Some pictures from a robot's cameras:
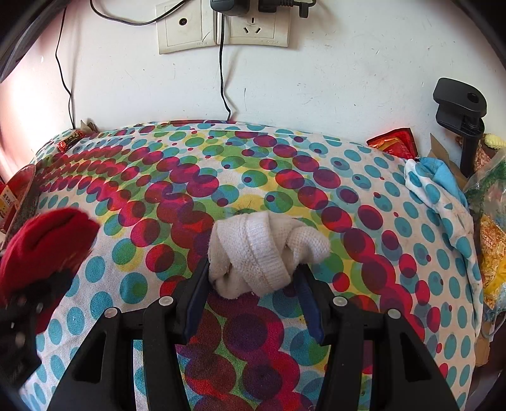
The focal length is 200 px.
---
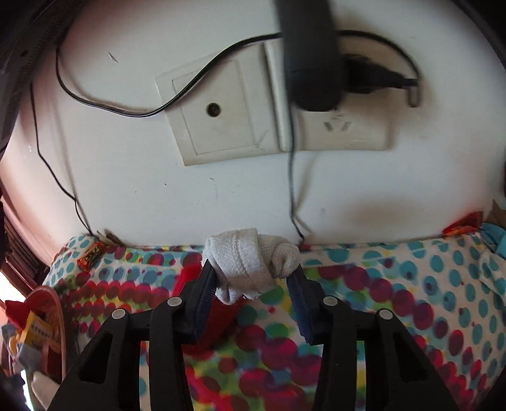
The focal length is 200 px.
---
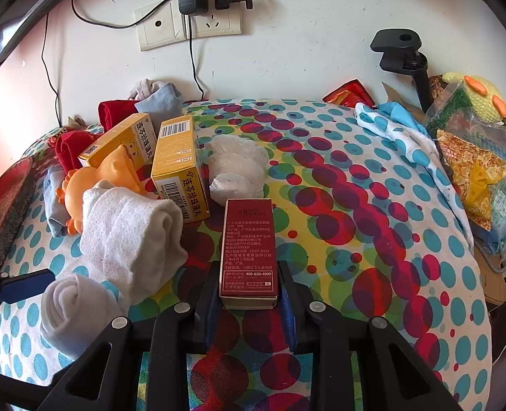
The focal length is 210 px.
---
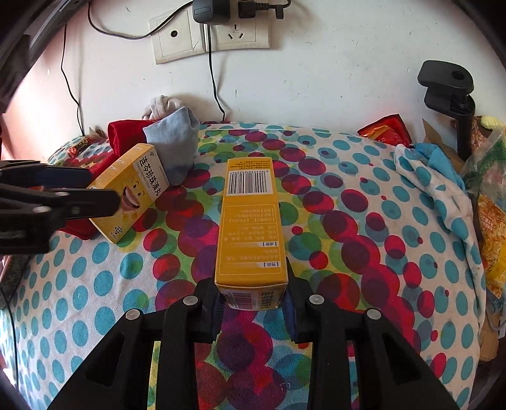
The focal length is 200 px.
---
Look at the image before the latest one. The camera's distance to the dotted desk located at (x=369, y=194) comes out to 17.2 centimeters.
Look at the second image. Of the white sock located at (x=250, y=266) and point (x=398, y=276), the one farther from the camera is point (x=398, y=276).
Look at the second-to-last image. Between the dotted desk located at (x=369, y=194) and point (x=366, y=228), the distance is 4.2 centimeters.
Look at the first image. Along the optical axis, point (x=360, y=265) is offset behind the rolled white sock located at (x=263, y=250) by 3.8 centimeters.
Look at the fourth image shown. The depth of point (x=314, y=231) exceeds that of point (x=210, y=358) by 5.4 centimeters.
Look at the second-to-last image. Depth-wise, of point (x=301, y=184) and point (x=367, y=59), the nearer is point (x=301, y=184).
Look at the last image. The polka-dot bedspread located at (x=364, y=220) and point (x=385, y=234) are 2.4 centimeters apart.
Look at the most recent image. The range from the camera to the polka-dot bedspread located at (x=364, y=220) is 14.9 centimeters.
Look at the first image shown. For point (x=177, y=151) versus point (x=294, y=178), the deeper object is point (x=177, y=151).
